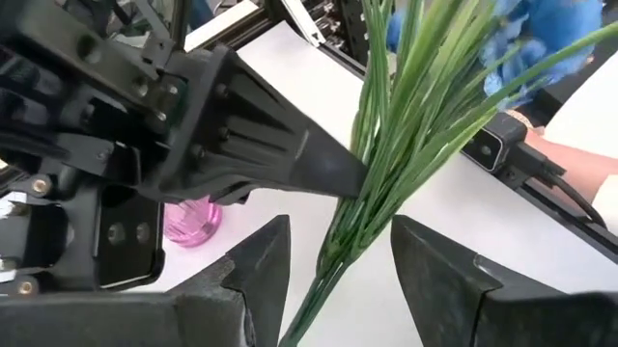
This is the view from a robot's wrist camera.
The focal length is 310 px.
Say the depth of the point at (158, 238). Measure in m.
0.150 m
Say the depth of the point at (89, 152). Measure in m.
0.111 m
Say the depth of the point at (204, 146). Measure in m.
0.116 m
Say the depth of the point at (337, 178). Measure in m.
0.132 m
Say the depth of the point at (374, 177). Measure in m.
0.133 m
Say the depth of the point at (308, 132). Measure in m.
0.130 m
